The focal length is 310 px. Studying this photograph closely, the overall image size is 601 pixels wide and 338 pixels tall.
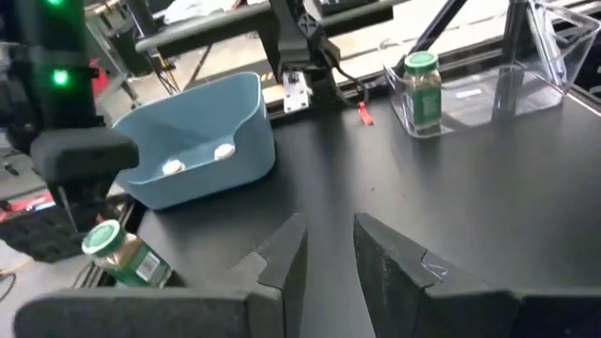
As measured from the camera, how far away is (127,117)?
1.800ft

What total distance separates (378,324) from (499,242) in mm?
304

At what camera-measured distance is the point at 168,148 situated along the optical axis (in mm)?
613

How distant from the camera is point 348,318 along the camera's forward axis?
1.003 feet

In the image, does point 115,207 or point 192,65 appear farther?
point 192,65

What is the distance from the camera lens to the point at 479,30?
0.624 metres

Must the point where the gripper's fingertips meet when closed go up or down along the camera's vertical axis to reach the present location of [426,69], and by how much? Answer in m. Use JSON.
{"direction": "up", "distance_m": 0.159}

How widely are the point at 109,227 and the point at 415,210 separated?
1.193 ft

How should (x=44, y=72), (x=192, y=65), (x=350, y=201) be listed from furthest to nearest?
1. (x=192, y=65)
2. (x=350, y=201)
3. (x=44, y=72)

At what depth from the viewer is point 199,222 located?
47.0 cm

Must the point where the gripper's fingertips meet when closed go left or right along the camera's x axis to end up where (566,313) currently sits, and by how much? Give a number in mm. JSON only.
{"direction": "right", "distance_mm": 21}

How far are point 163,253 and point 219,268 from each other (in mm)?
106

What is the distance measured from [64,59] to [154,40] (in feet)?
2.422

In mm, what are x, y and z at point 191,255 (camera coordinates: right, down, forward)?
(-157, 118, 426)

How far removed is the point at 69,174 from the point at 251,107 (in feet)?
1.246

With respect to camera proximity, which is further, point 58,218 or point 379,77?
point 58,218

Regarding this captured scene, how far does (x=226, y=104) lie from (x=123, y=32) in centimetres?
422.5

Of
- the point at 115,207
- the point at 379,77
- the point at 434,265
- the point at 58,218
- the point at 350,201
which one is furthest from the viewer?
the point at 58,218

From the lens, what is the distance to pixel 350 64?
0.691 metres

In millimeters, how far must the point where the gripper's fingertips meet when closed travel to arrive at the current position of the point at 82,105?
257

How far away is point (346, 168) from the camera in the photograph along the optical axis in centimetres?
46.6

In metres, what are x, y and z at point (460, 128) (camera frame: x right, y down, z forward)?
(0.239, -0.066, 0.460)

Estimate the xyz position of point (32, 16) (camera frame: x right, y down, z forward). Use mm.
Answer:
(-198, -114, 221)

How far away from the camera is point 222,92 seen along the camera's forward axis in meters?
0.560

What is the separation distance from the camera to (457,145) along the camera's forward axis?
0.435 m

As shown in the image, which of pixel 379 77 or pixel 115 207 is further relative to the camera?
pixel 379 77

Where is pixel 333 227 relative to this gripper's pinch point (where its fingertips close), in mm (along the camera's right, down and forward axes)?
(29, 53, 283)
